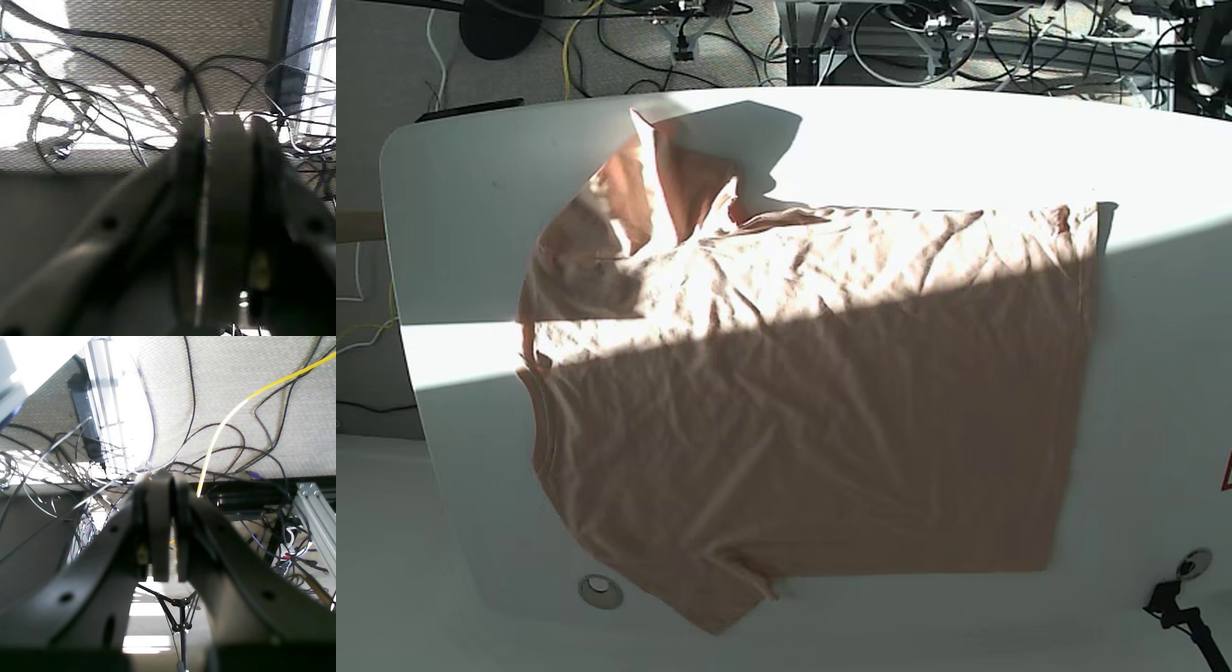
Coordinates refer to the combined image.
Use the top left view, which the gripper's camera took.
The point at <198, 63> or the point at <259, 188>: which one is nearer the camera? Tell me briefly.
The point at <259, 188> sits closer.
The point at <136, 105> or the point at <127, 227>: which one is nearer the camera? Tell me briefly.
The point at <127, 227> sits closer.
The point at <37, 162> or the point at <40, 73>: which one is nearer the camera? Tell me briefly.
The point at <40, 73> sits closer.
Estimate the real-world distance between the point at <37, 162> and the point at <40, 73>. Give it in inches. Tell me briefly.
About 7.2 inches, straight-line.
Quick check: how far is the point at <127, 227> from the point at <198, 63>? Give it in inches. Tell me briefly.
About 25.5 inches.
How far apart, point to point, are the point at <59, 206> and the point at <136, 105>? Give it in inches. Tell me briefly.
Approximately 8.1 inches.
